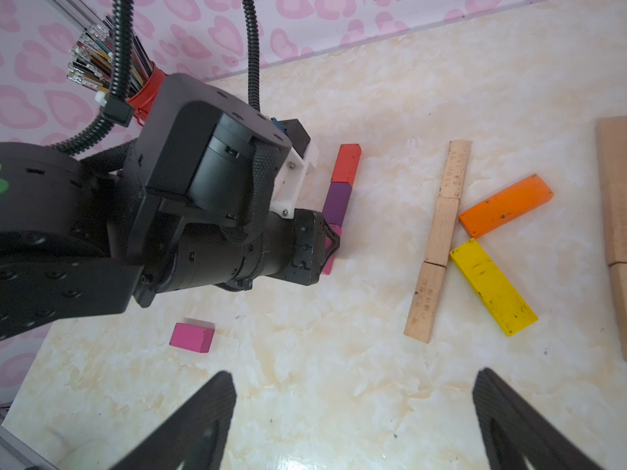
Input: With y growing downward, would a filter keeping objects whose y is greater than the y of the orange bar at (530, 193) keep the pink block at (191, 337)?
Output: yes
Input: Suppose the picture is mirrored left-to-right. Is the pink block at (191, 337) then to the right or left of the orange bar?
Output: right
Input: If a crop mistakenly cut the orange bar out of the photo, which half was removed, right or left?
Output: right
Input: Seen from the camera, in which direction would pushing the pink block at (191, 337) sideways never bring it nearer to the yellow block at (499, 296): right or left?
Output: left
